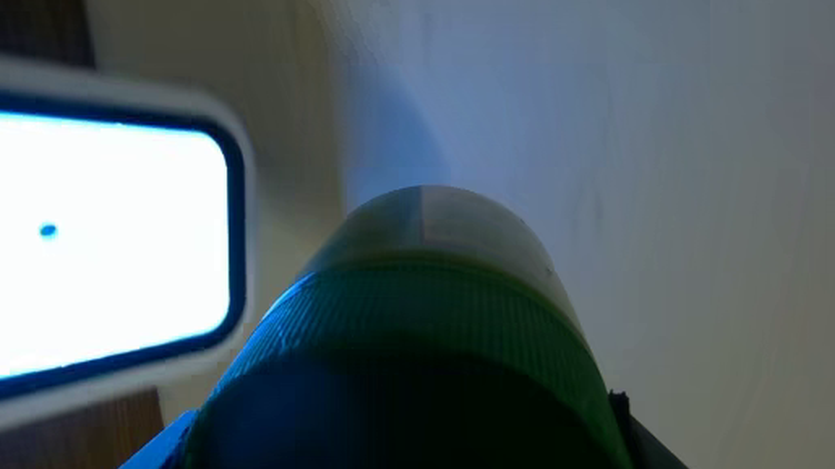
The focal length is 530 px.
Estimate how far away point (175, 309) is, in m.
0.163
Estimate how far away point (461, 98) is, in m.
0.179
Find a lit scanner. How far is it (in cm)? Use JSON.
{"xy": [73, 244], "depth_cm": 13.9}
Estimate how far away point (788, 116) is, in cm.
15.0
